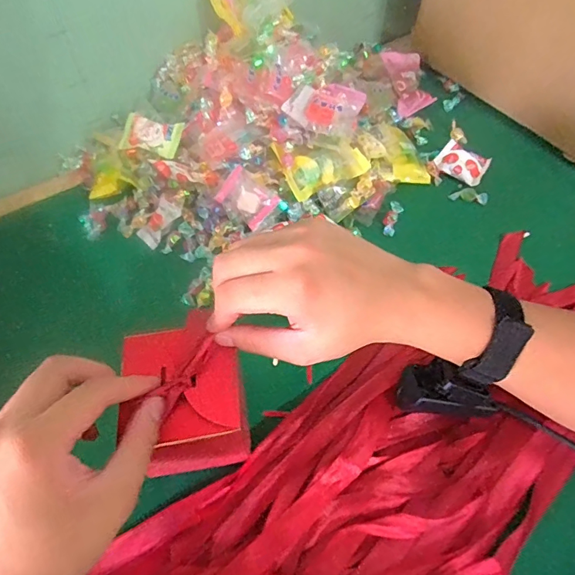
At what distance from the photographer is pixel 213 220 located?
0.480 m

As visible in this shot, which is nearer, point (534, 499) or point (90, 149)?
point (534, 499)

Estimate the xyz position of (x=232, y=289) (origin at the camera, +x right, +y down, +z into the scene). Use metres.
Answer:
(-0.033, 0.001, 0.265)

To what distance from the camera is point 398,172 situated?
1.686 ft

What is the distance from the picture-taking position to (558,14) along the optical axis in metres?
0.479

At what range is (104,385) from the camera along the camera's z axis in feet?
0.872

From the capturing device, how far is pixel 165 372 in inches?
11.77

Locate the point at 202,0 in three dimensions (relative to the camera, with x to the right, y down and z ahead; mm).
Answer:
(-93, -312, 485)

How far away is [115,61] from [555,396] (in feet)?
1.740

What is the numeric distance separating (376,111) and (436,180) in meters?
0.127

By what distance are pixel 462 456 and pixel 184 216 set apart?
0.350 metres

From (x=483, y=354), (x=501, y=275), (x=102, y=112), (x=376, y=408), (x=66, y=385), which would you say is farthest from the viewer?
(x=102, y=112)

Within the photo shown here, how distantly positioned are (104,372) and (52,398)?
0.035 meters

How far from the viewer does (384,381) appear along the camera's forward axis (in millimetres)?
349

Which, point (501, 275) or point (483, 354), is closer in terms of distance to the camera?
point (483, 354)

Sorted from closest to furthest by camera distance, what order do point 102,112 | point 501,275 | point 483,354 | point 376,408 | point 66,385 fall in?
point 66,385
point 483,354
point 376,408
point 501,275
point 102,112

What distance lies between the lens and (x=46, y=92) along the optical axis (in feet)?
1.605

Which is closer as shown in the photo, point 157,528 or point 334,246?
point 334,246

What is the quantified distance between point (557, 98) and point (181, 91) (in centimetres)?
43.8

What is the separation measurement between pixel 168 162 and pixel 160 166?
11 mm

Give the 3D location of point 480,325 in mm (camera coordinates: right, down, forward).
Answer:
(127, 25, 294)

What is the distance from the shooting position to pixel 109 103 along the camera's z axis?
0.515 metres

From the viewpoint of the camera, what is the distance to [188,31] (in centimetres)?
50.2
